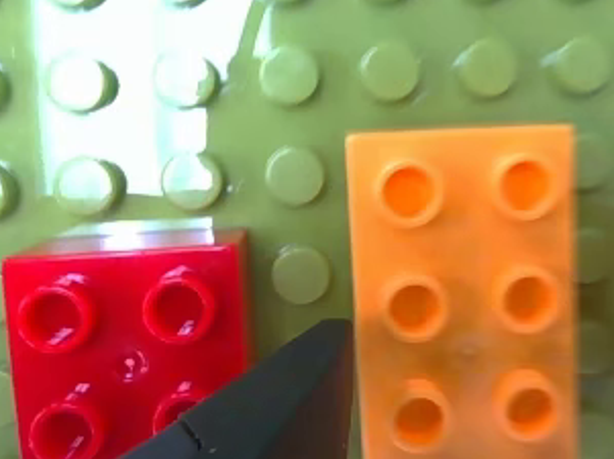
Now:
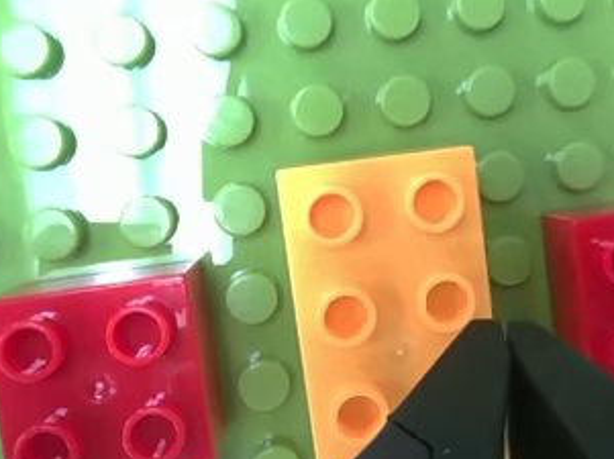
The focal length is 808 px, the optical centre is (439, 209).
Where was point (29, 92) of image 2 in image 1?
[69, 25]
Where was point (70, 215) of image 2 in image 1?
[106, 166]
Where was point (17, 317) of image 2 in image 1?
[43, 278]
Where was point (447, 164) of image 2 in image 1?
[543, 143]
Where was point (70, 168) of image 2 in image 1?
[109, 113]
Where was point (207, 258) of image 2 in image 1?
[253, 227]
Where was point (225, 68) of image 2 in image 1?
[289, 15]
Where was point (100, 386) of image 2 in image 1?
[131, 363]
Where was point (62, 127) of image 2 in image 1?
[104, 67]
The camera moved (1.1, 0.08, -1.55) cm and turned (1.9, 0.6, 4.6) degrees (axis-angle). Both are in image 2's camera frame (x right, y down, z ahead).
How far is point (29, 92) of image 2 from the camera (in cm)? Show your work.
In image 1: (69, 25)
Lens distortion: small
With the camera's turn undone = (69, 25) rotated by (-1.9, -0.6, -4.6) degrees = (49, 83)
Disparity in x = 49 - 29 = 20 px
Pixels from centre = 49 - 439 = -390 px
Depth = (focal length · move right - pixels from centre · move ahead) / disparity = (808 · 1.1 - (-390) · (-1.55)) / 20 = (888.8 - 604.5) / 20 = 284.3 / 20 = 14.2 cm
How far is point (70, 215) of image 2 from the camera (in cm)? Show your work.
In image 1: (106, 166)
Lens distortion: small
With the camera's turn undone = (106, 166) rotated by (-1.9, -0.6, -4.6) degrees = (95, 220)
Disparity in x = 95 - 70 = 25 px
Pixels from centre = 95 - 439 = -344 px
Depth = (focal length · move right - pixels from centre · move ahead) / disparity = (808 · 1.1 - (-344) · (-1.55)) / 25 = (888.8 - 533.2) / 25 = 355.6 / 25 = 14.2 cm
